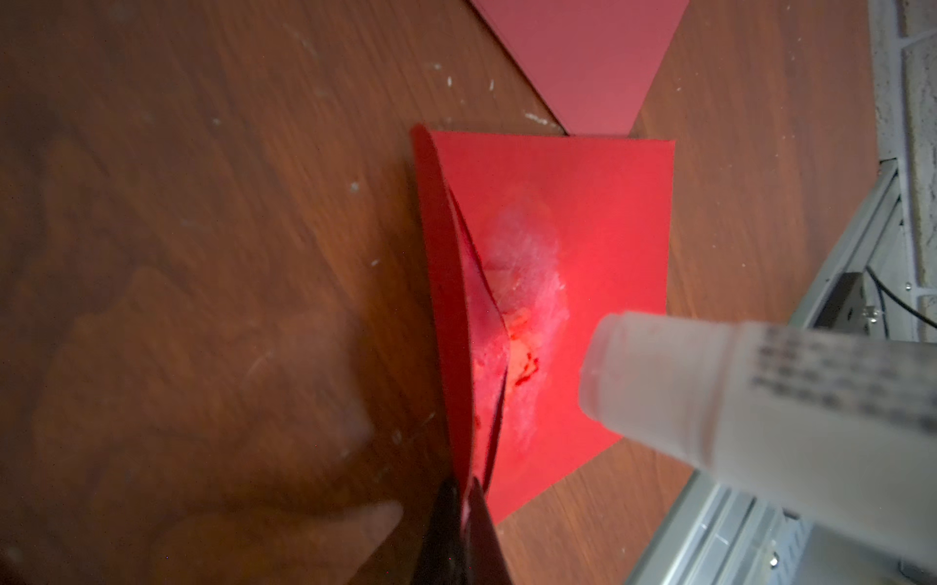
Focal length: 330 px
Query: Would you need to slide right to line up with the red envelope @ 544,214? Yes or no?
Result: yes
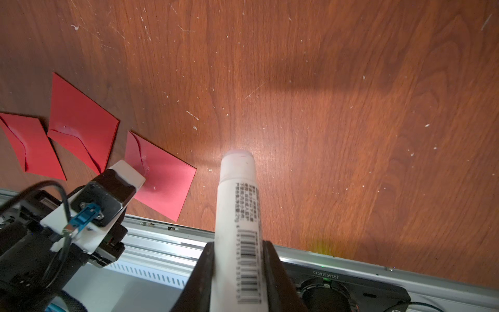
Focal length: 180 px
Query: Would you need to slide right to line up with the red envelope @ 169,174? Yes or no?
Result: no
